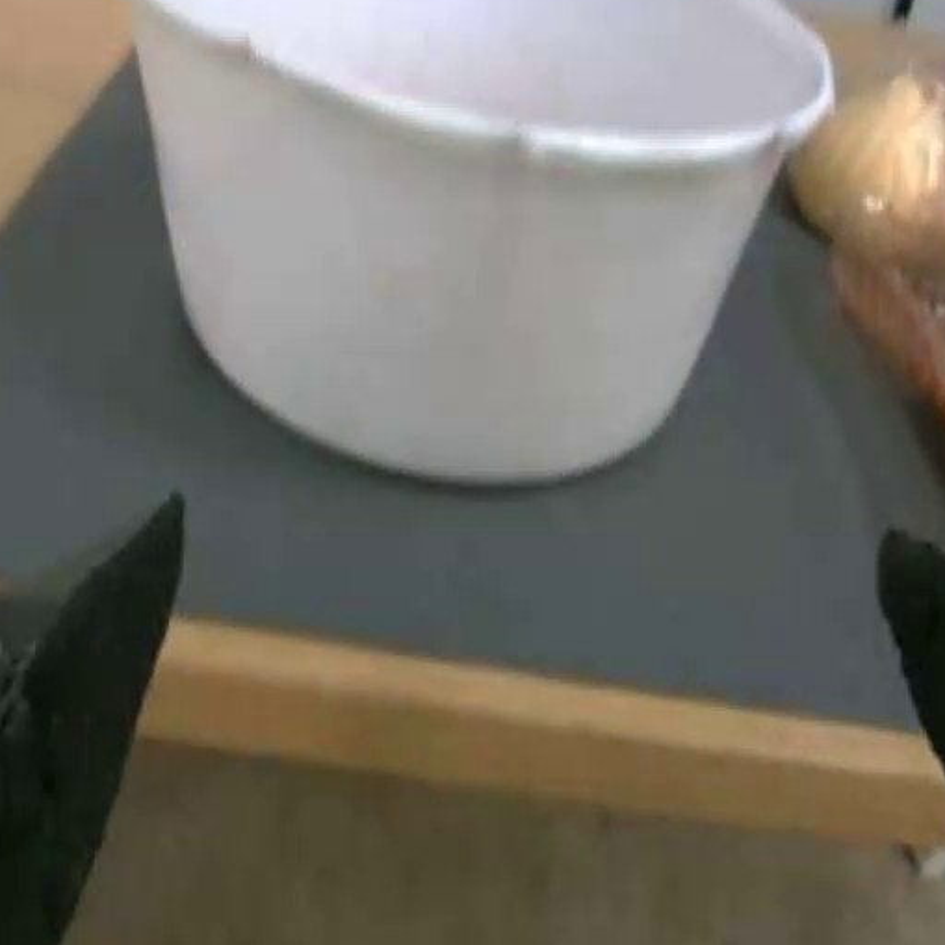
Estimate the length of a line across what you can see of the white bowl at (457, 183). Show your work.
Real size ≈ 18.1 cm
Endpoints: (160, 183), (771, 183)
Size in pixels = 771 - 160 = 611 px
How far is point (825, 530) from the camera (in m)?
0.30
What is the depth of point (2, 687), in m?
0.09
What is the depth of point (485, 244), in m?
0.23
